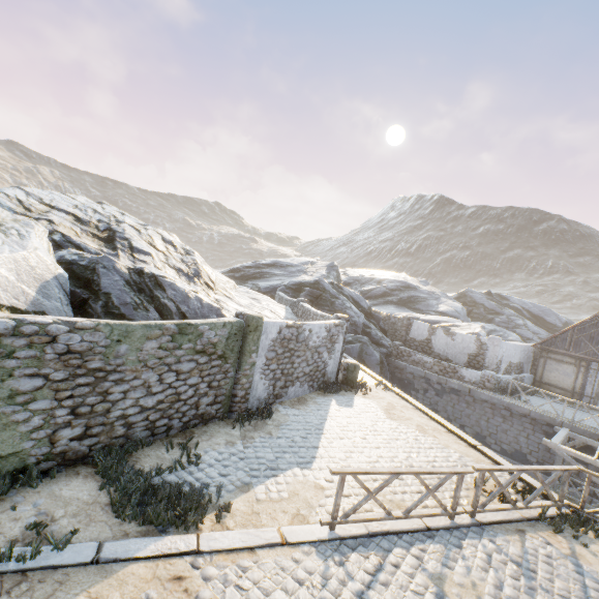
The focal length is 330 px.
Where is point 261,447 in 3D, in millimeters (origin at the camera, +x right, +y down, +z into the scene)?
(-996, 3921, 8839)

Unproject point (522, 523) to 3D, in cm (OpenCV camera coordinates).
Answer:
(521, 522, 754)

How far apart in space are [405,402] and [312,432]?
20.1 ft

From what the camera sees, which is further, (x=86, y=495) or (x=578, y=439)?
(x=578, y=439)

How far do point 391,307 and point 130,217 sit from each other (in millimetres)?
23492

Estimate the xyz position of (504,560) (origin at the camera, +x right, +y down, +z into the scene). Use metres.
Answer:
(4.00, 5.08, 6.34)

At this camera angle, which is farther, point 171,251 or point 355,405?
point 171,251

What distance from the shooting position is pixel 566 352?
20.9 metres

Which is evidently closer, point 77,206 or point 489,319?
point 77,206

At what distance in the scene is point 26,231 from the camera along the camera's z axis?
30.5 feet

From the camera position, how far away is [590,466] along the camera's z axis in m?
15.4

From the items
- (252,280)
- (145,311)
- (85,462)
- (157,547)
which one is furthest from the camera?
(252,280)

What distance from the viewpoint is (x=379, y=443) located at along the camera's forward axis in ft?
33.7

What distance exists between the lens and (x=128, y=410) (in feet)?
25.1

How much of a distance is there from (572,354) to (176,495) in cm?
2447

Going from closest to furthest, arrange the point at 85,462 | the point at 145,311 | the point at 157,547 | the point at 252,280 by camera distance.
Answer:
the point at 157,547 < the point at 85,462 < the point at 145,311 < the point at 252,280

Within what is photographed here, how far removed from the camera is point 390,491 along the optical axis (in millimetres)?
7875

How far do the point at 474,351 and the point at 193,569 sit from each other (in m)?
20.2

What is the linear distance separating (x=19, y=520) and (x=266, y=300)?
17237mm

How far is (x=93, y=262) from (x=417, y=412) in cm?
1309

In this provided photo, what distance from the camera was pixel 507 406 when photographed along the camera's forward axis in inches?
711

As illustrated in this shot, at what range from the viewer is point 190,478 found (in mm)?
7155

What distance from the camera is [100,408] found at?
715 centimetres
